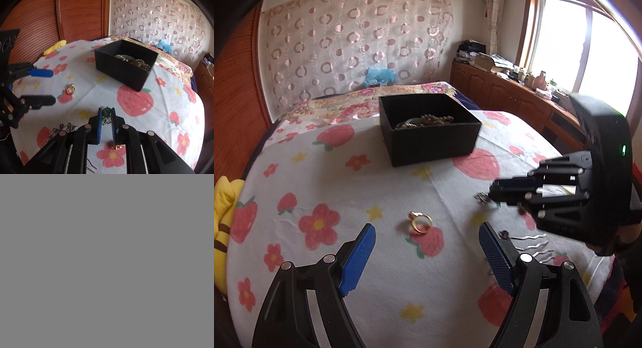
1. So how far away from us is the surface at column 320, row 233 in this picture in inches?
About 5.6 inches
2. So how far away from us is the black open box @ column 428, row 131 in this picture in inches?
About 7.6 inches
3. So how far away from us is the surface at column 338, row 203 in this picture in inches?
About 6.7 inches
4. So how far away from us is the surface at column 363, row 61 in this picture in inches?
About 56.8 inches
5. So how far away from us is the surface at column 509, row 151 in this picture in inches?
About 10.9 inches
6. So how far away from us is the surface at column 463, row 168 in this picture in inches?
About 9.0 inches
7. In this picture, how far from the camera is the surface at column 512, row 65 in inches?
About 51.7 inches
